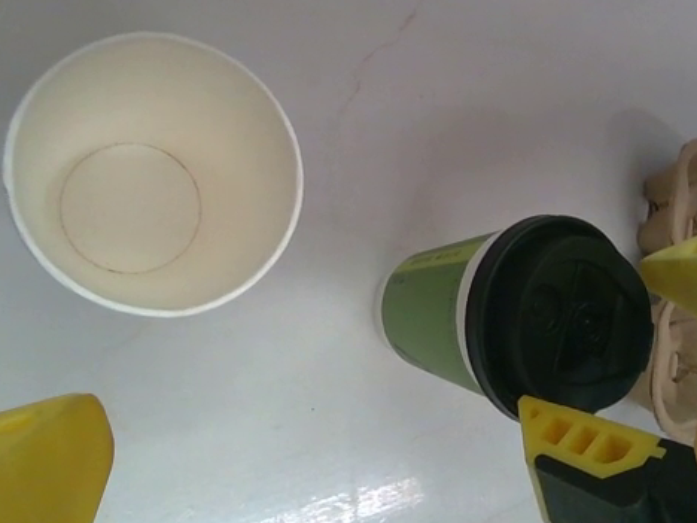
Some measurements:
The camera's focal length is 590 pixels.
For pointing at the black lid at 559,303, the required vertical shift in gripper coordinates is down.
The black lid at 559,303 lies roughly 6.1 inches from the fingertips.
